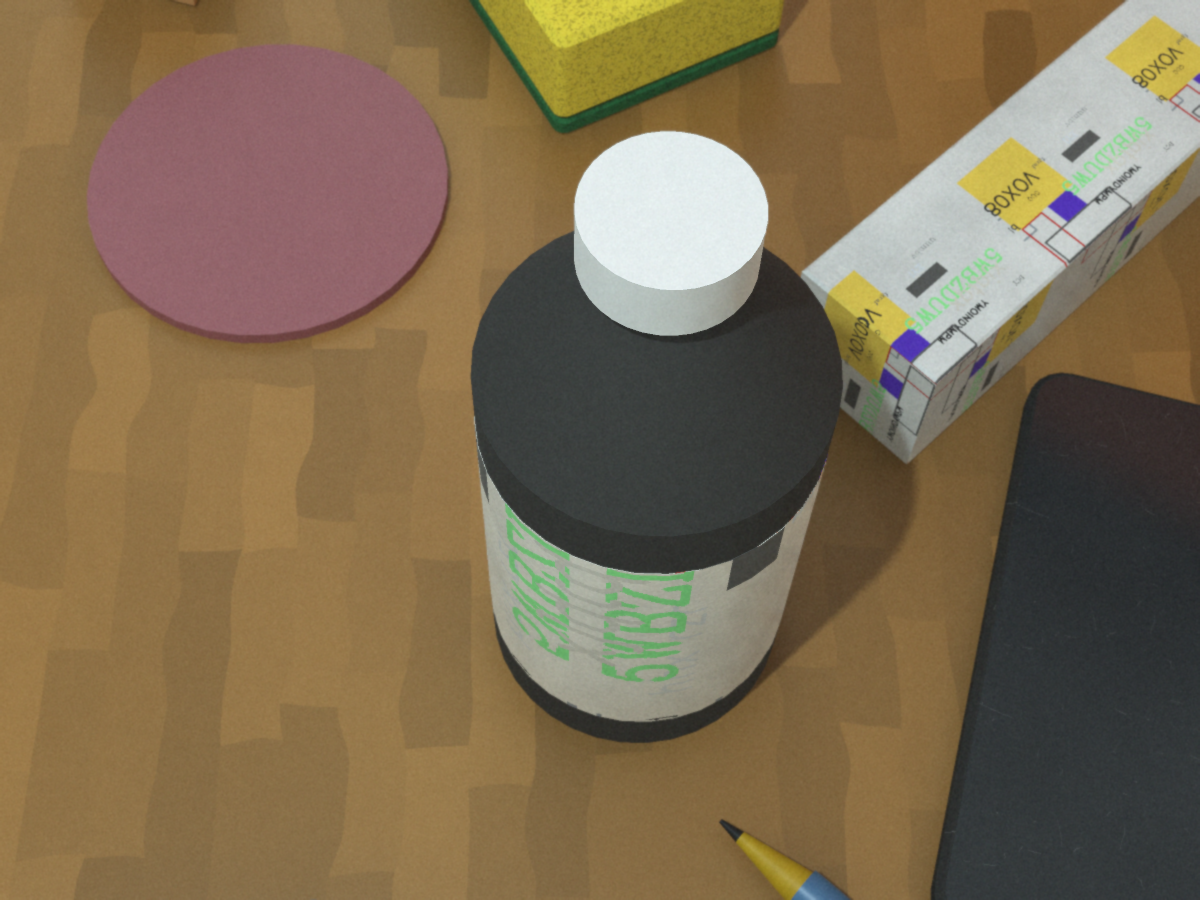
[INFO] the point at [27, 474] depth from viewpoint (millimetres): 421
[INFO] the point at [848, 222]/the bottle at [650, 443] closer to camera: bottle at [650, 443]
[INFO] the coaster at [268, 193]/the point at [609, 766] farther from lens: coaster at [268, 193]
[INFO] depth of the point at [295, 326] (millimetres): 437
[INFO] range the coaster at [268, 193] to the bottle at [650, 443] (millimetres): 206
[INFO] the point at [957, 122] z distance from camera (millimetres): 477
